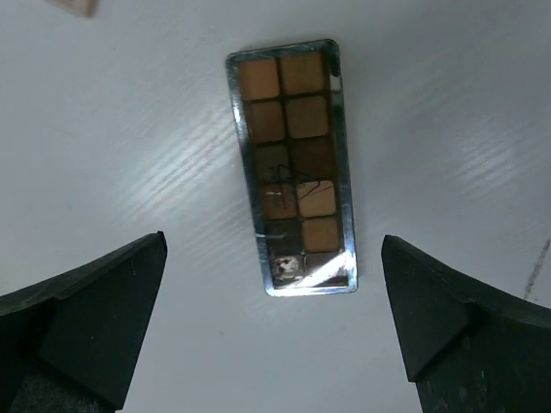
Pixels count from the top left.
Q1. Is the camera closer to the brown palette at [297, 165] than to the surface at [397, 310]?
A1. no

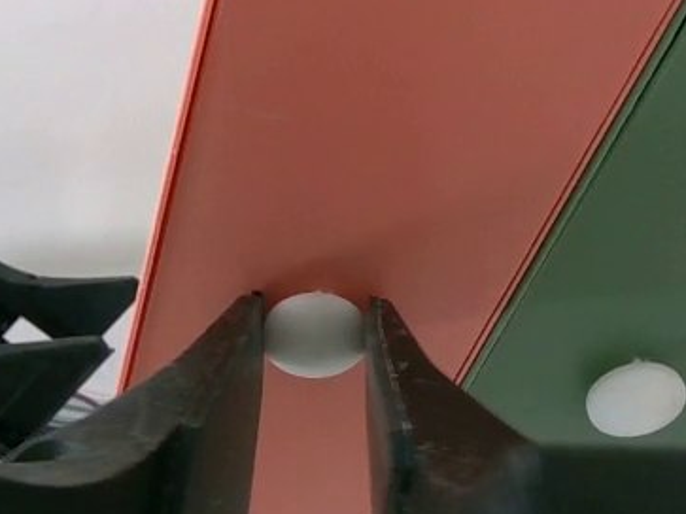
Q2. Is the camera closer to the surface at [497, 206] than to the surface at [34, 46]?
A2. yes

